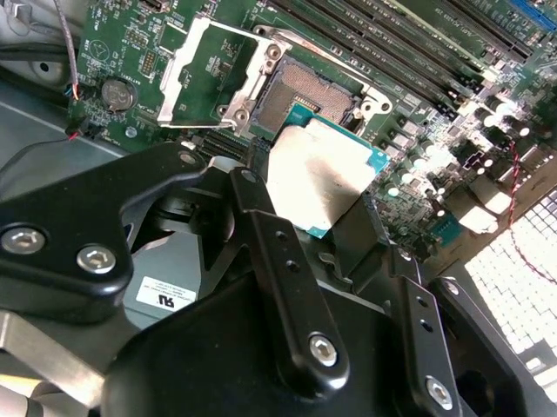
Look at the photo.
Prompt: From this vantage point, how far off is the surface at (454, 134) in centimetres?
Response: 23.9 cm

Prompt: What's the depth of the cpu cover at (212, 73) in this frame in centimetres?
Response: 22.2 cm

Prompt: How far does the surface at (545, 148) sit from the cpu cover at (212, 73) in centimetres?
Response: 23.2 cm

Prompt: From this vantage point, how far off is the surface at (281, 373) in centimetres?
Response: 6.2 cm

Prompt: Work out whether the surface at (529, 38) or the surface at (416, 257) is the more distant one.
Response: the surface at (416, 257)

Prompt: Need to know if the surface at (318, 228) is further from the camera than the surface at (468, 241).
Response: no

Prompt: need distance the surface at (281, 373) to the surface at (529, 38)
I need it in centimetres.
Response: 24.6 cm

